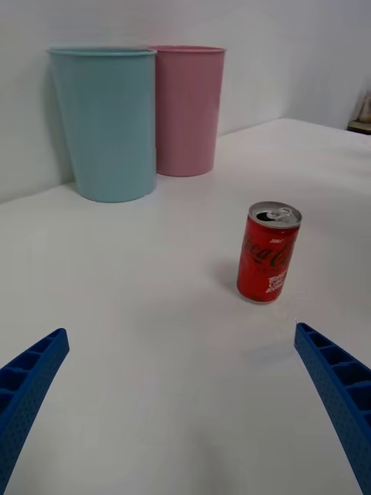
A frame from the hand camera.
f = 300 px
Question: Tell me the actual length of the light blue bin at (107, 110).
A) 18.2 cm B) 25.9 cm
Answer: B

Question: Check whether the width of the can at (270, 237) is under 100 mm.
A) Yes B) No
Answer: A

